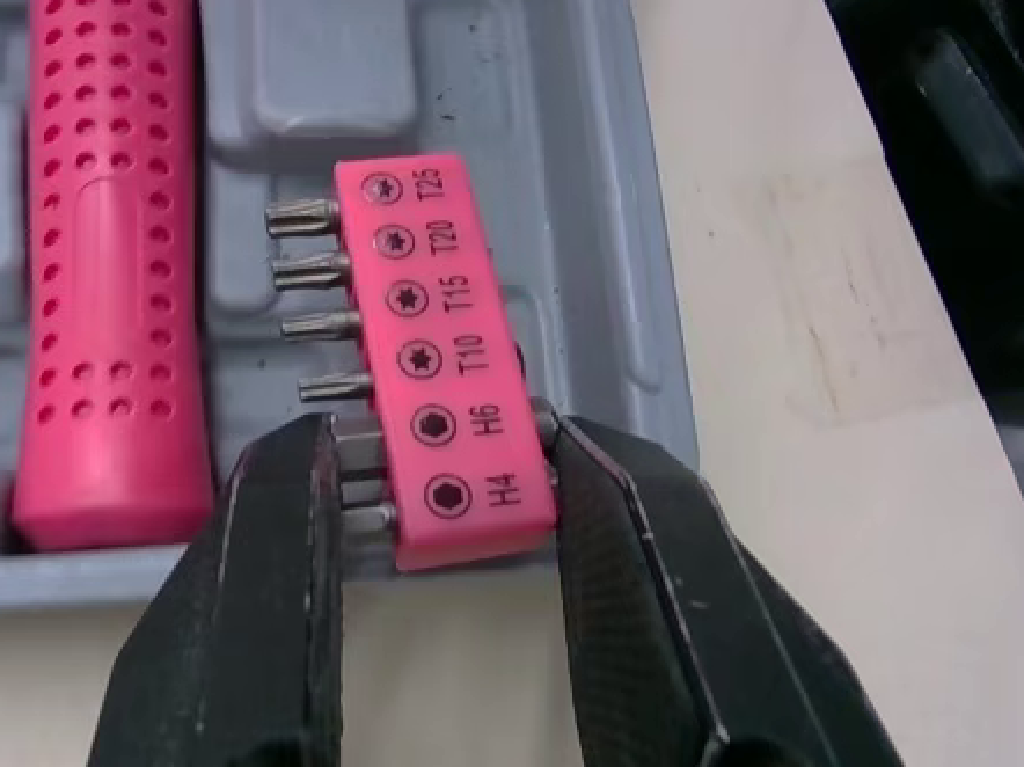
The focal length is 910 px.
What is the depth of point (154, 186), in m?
0.112
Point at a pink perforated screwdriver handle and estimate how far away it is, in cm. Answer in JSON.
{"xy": [114, 457], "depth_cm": 10.1}
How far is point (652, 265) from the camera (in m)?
0.113
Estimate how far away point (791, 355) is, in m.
0.132
